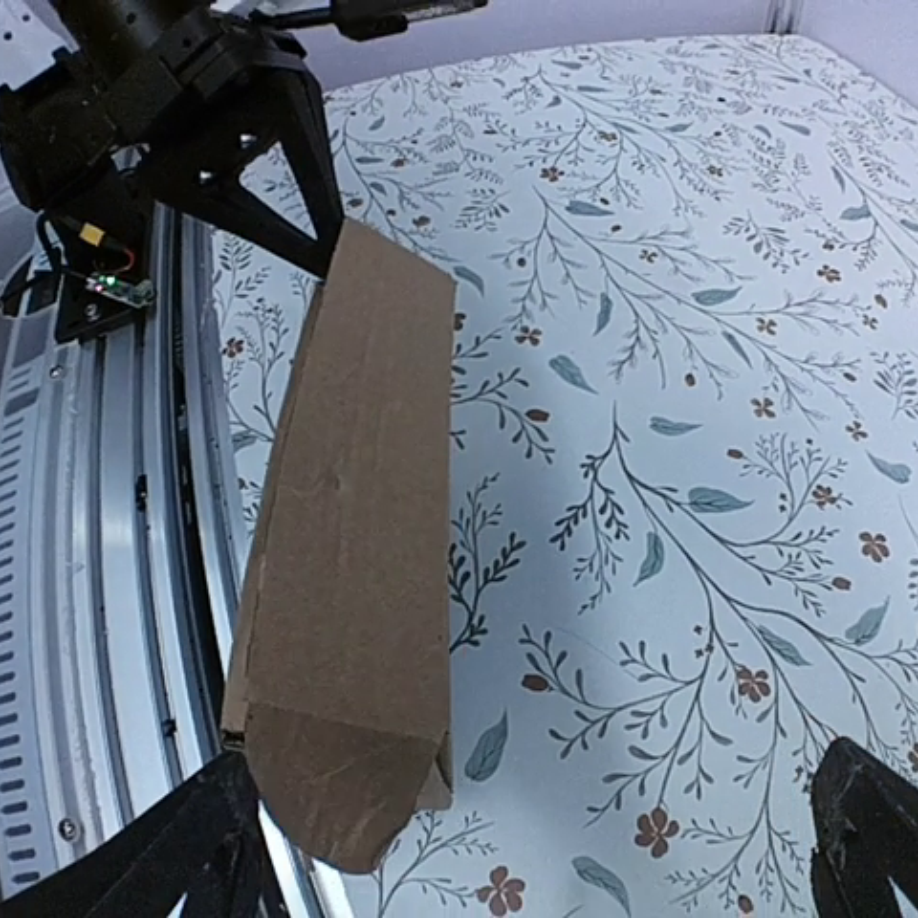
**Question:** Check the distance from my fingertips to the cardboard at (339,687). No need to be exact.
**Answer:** Estimated at 6 centimeters.

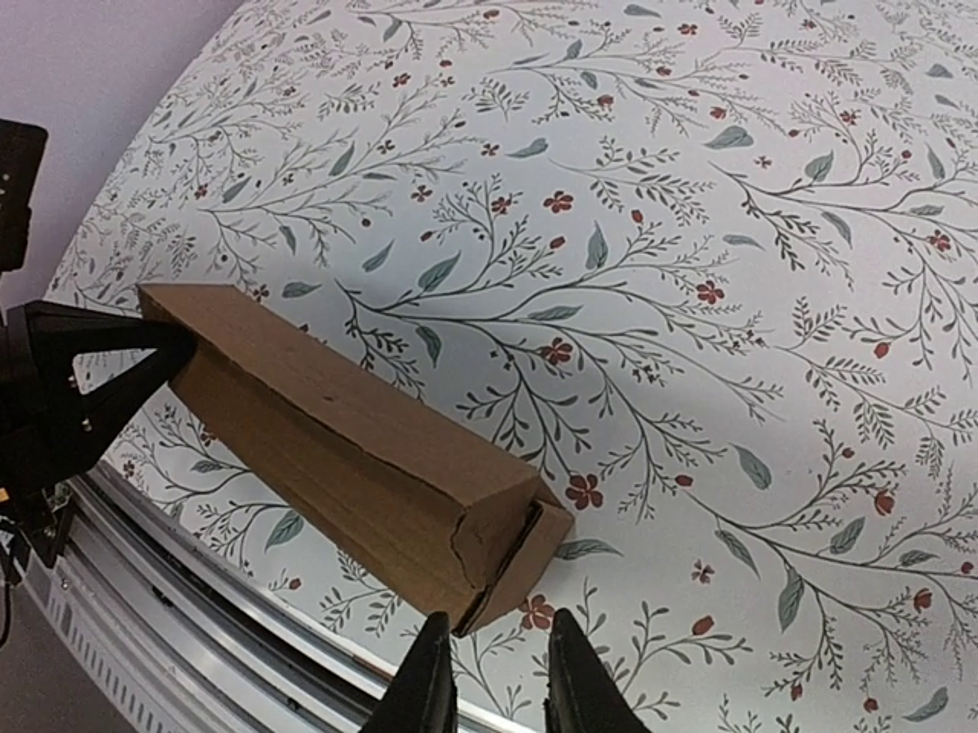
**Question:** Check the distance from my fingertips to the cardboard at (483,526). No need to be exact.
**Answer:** Estimated at 4 centimeters.

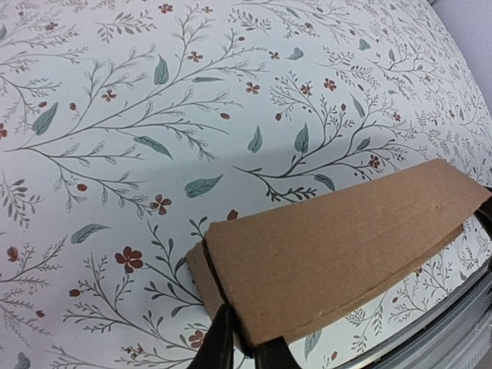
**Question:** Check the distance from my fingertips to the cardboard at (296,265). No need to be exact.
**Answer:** Estimated at 3 centimeters.

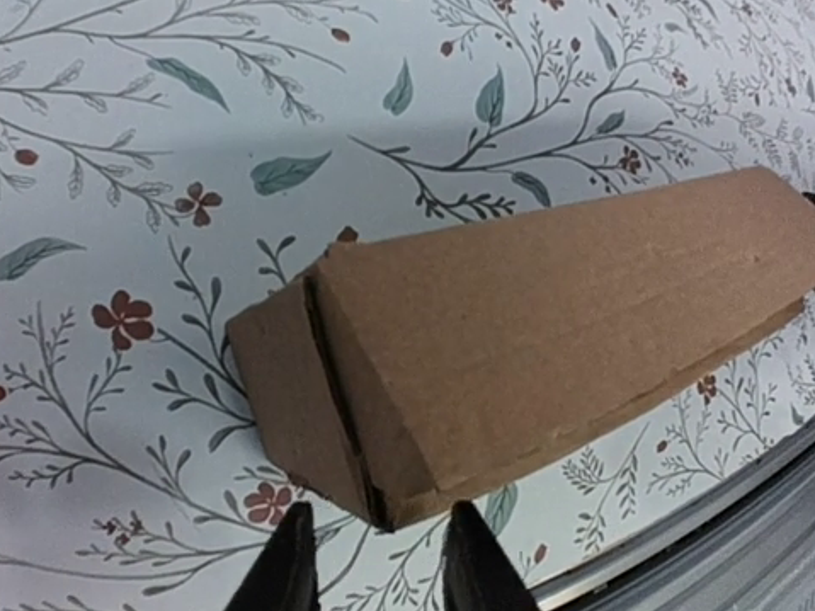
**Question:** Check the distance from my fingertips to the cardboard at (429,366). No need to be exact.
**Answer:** Estimated at 3 centimeters.

